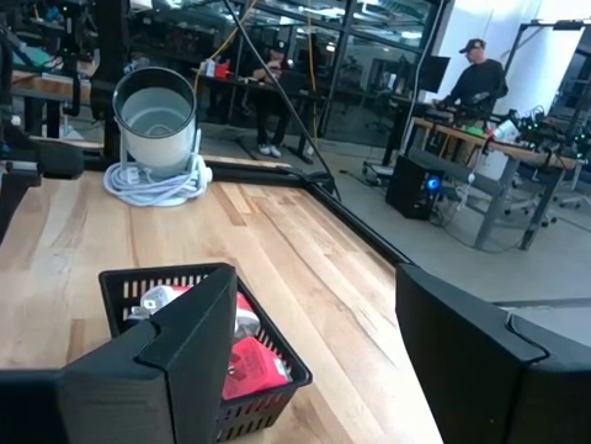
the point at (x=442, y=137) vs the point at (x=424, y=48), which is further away The point at (x=424, y=48)
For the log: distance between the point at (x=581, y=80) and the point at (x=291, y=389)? 4.28 m
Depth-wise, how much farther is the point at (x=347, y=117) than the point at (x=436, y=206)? 0.90 m
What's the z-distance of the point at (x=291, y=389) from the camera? 0.26 m
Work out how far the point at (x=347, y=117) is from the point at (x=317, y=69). 0.63 m
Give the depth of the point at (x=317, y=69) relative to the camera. 3.98 m
